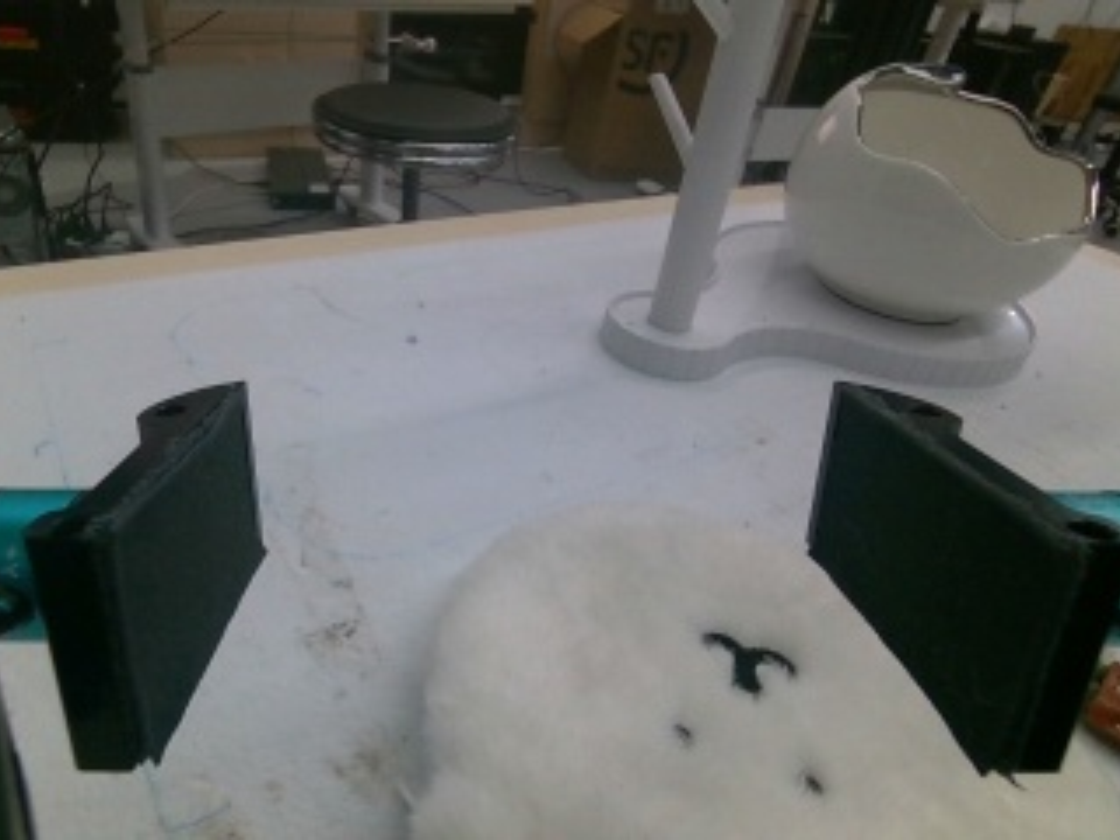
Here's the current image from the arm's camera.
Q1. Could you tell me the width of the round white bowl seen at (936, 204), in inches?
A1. The round white bowl seen at (936, 204) measures 4.9 inches across.

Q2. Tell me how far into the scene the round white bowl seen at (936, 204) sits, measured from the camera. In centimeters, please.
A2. From where the picture was taken, the round white bowl seen at (936, 204) is about 32.2 centimeters away.

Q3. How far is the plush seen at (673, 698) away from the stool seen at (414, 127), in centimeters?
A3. The plush seen at (673, 698) and the stool seen at (414, 127) are 99.8 centimeters apart.

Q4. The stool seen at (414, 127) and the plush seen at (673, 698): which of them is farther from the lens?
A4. Of the stool seen at (414, 127) and the plush seen at (673, 698), the more distant from the viewpoint is the stool.

